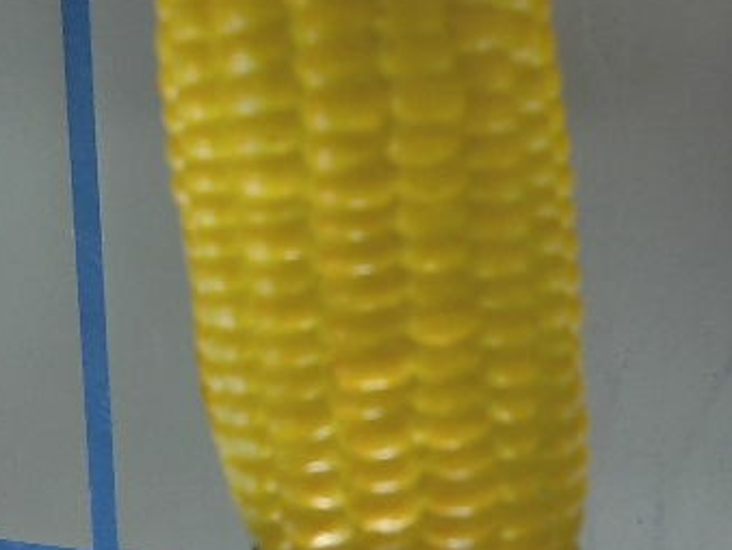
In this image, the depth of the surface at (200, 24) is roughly 11 cm.
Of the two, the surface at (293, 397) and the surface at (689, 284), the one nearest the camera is the surface at (293, 397).
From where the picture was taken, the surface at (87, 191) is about 33 cm away.
